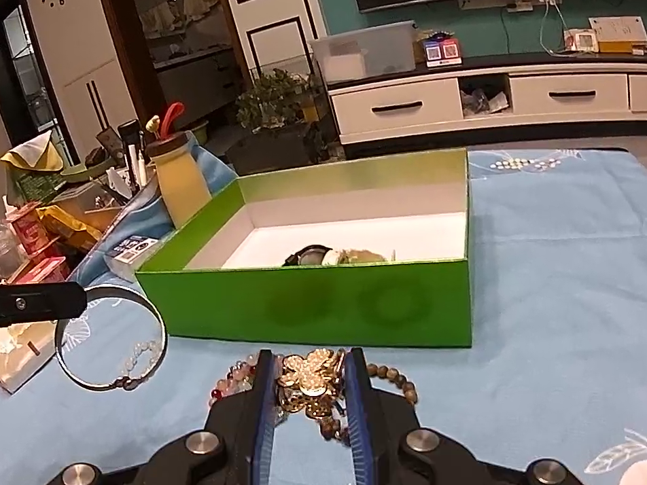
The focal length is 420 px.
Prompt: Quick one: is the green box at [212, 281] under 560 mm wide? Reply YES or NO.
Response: YES

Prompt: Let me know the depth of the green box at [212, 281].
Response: Depth: 0.316 m.

